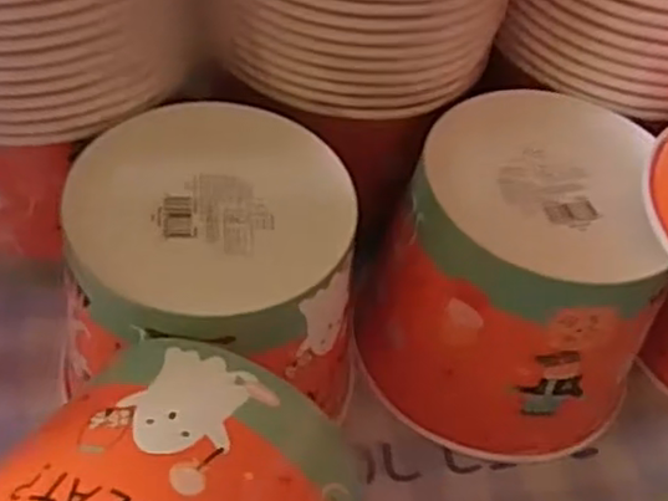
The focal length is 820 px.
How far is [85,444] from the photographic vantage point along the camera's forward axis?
0.276 m

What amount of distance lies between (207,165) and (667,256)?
0.213 meters

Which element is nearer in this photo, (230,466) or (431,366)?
(230,466)

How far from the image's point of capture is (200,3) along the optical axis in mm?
385

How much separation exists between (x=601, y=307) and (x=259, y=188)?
6.45 inches

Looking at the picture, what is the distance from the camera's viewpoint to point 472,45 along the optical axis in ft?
1.352

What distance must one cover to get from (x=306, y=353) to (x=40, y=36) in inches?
7.11

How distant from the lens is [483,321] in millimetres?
388

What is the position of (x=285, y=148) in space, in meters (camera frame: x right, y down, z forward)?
(-0.024, -0.049, 0.391)

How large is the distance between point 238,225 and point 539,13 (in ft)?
0.631

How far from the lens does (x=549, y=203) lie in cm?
39.8

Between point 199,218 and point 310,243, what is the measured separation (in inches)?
2.07

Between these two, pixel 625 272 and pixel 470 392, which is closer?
pixel 625 272

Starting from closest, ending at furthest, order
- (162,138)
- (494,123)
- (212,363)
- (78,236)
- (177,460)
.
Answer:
(177,460)
(212,363)
(78,236)
(162,138)
(494,123)

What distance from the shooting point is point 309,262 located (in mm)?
353

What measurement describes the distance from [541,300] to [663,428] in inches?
6.64

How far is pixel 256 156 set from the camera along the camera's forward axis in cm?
39.1

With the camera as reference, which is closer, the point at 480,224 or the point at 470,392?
the point at 480,224

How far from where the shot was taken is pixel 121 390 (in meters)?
0.305

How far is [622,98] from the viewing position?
0.432 metres

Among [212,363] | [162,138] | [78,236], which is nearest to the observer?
[212,363]

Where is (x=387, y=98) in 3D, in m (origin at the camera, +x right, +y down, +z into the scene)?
(0.025, -0.073, 0.395)

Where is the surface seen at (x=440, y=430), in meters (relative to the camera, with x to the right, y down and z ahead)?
(0.057, 0.098, 0.446)
